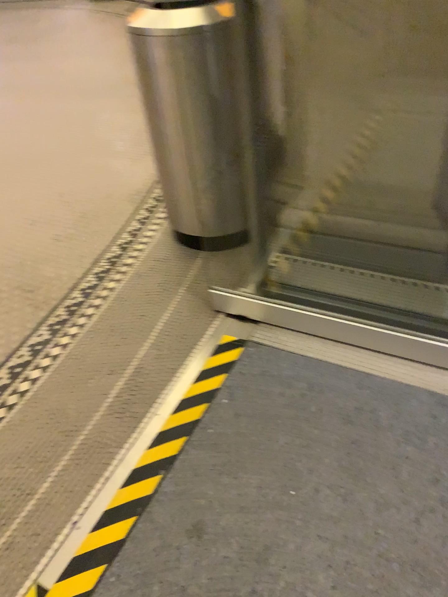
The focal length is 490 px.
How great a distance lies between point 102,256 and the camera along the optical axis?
251 cm

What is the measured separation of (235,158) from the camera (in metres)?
2.12

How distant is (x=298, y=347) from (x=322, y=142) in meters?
0.95

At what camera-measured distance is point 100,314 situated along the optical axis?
2.14 meters

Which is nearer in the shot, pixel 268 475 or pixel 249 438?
pixel 268 475

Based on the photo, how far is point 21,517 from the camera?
57.0 inches

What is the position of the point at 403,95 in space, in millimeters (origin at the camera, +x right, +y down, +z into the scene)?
(656, -714, 1792)

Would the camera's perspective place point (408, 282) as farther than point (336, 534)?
Yes

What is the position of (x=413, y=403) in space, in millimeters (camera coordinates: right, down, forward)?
(619, 363, 1608)

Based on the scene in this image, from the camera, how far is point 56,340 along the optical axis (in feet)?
6.68

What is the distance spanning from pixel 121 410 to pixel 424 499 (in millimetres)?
992

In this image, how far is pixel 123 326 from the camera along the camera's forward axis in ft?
6.76

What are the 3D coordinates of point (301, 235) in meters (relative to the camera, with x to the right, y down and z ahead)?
(0.37, -0.27, 2.35)

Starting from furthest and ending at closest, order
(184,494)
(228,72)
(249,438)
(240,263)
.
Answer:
(240,263), (228,72), (249,438), (184,494)

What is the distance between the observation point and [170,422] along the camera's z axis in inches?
65.2

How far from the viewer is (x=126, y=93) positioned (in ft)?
15.4

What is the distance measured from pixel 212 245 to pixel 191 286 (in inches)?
13.2

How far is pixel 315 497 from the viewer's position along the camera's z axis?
1400mm

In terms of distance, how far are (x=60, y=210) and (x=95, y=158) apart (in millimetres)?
747

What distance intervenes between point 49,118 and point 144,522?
12.8 ft

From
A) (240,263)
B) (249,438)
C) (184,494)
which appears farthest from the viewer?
(240,263)

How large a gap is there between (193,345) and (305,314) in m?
0.45

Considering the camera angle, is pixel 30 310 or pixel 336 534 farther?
pixel 30 310
